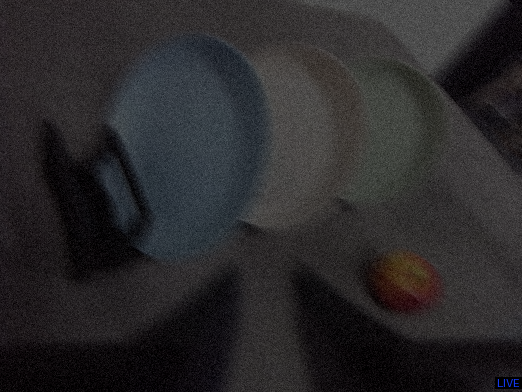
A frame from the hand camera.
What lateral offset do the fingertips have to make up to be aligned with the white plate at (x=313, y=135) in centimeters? right 5.1
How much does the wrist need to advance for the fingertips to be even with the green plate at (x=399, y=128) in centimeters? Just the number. 39.0
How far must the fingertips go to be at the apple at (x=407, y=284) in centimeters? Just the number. 34.9
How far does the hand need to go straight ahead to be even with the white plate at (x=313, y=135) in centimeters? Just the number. 28.6
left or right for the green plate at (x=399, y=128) right
